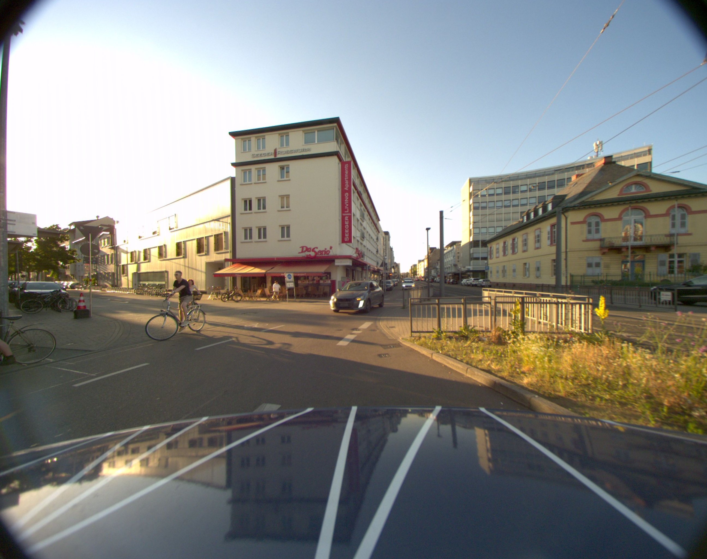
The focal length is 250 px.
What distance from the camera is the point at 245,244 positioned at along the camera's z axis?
79.2 feet

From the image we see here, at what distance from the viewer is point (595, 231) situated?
25.2 meters

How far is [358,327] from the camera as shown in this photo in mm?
8561

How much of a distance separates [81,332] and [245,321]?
5095mm

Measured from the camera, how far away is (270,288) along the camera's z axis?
23.7m

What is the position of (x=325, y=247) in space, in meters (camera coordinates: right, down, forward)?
(-2.69, -3.16, 22.59)

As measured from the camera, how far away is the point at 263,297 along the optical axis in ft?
73.6

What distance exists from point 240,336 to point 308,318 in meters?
3.32

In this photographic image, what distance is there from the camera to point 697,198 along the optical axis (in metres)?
21.9

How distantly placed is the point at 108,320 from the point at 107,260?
5640 cm

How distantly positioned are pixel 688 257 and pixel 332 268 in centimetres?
3190

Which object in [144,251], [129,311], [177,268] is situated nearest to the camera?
[129,311]

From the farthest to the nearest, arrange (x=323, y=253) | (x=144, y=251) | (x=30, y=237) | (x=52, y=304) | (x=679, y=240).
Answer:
(x=144, y=251) → (x=679, y=240) → (x=323, y=253) → (x=52, y=304) → (x=30, y=237)

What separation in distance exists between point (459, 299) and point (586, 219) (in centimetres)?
1906

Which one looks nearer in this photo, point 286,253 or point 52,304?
point 52,304

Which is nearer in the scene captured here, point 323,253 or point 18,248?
point 18,248

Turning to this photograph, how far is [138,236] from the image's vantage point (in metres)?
39.4

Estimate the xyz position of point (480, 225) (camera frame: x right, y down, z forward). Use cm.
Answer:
(3185, -1425, 6301)

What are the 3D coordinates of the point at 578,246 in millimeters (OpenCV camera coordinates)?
(23231, -3653, 25771)

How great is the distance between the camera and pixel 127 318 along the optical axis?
39.1 feet

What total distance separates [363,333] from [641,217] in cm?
3252

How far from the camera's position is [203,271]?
2772 centimetres

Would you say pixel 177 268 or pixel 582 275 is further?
pixel 177 268
